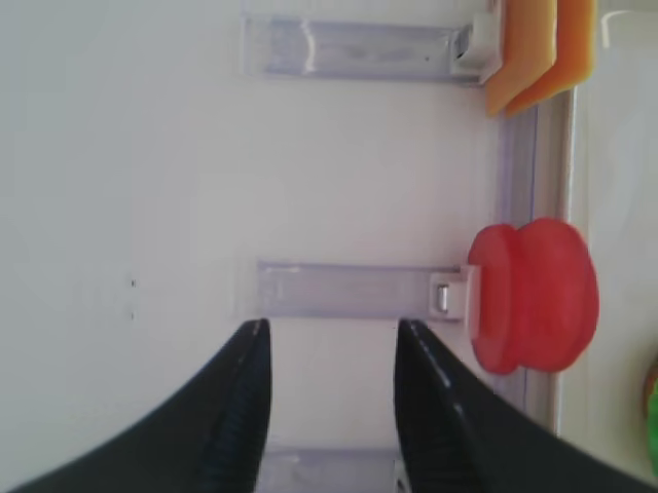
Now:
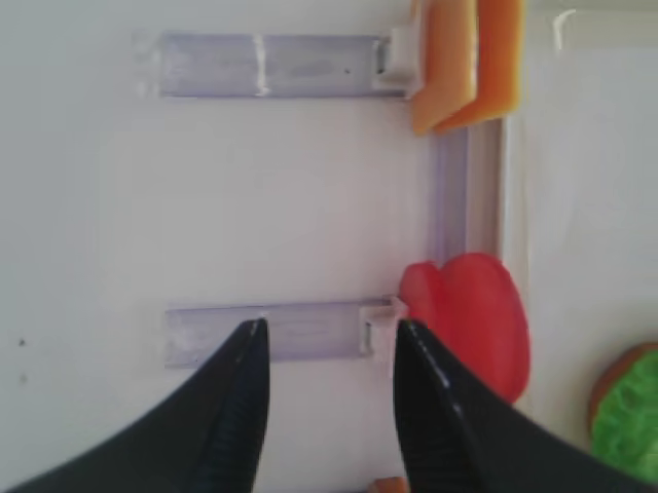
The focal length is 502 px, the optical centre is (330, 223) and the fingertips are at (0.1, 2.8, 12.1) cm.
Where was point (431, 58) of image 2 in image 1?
[511, 38]
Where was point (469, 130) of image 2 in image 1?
[538, 112]
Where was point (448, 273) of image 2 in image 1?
[524, 235]
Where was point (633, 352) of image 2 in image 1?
out of view
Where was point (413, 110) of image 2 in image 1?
[487, 92]
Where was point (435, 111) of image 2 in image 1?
[511, 87]
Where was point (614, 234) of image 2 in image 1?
out of view
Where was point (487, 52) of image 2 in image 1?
[563, 23]
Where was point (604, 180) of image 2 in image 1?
out of view
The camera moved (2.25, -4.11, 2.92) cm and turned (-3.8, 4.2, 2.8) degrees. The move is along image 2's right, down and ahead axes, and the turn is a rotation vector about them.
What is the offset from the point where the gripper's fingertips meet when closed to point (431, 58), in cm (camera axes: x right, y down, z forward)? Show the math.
Match in image 1: (511, 38)
Lens distortion: small
Corrected for the turn = (511, 38) rotated by (3.8, -4.2, -2.8) degrees = (465, -4)
Parallax in y = -4 − 58 = -62 px
Pixels from centre = -4 − 223 = -227 px
Depth = (focal length × move down − pixels from centre × move ahead) / parallax = (502 × (-4.11) − (-227) × 2.92) / (-62) = (-2063.22 − (-662.84)) / (-62) = -1400.38 / (-62) = 22.6 cm
Right of the camera = (x − centre x) × depth / focal length = (431 − 330) × 22.6 / 502 = 4.5 cm
Down from the camera = (y − centre y) × depth / focal length = (58 − 223) × 22.6 / 502 = -7.4 cm
Offset = (right, down, depth) − fingertips = (4.5, -7.4, 22.6) − (0.1, 2.8, 12.1) = (4.4, -10.2, 10.5) cm
Is that point where the fingertips would close? no
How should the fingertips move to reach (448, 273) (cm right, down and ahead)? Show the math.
Match in image 1: (524, 235)
Lens distortion: small
Corrected for the turn = (524, 235) rotated by (3.8, -4.2, -2.8) degrees = (483, 193)
Parallax in y = 193 − 273 = -80 px
Pixels from centre = 193 − 223 = -30 px
Depth = (focal length × move down − pixels from centre × move ahead) / parallax = (502 × (-4.11) − (-30) × 2.92) / (-80) = (-2063.22 − (-87.6)) / (-80) = -1975.62 / (-80) = 24.7 cm
Right of the camera = (x − centre x) × depth / focal length = (448 − 330) × 24.7 / 502 = 5.8 cm
Down from the camera = (y − centre y) × depth / focal length = (273 − 223) × 24.7 / 502 = 2.5 cm
Offset = (right, down, depth) − fingertips = (5.8, 2.5, 24.7) − (0.1, 2.8, 12.1) = (5.7, -0.3, 12.6) cm
Is that point where the fingertips would close? no
